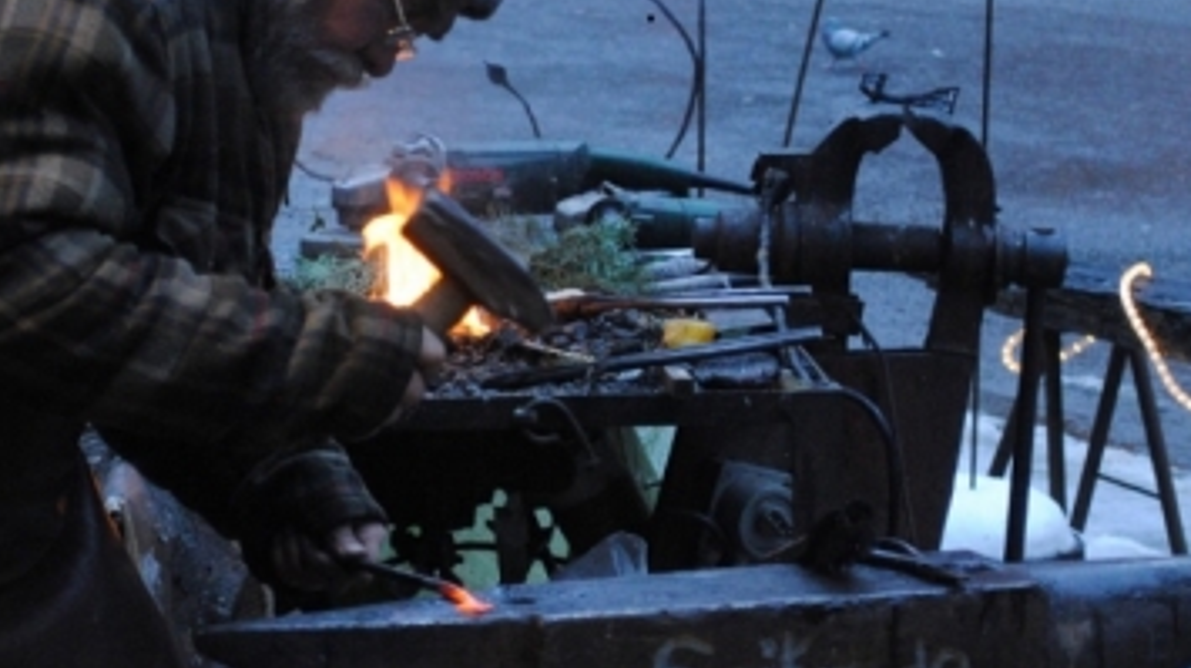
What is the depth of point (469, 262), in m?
3.02
